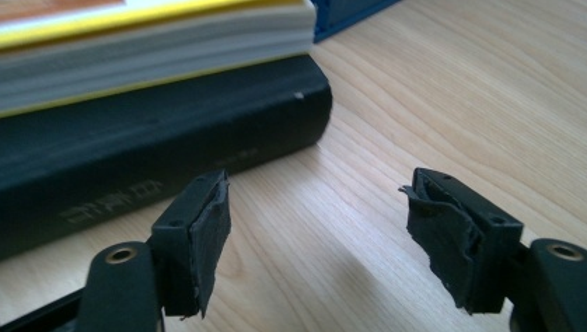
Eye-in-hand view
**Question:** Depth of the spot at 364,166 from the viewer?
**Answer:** about 149 mm

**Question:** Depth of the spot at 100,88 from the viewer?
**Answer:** about 109 mm

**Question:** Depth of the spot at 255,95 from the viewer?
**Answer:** about 118 mm

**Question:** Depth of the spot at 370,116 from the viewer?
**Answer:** about 166 mm

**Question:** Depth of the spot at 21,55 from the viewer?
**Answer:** about 91 mm

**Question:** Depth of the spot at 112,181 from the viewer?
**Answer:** about 106 mm

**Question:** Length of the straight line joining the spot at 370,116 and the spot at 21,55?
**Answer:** about 145 mm

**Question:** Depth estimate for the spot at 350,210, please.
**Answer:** about 136 mm

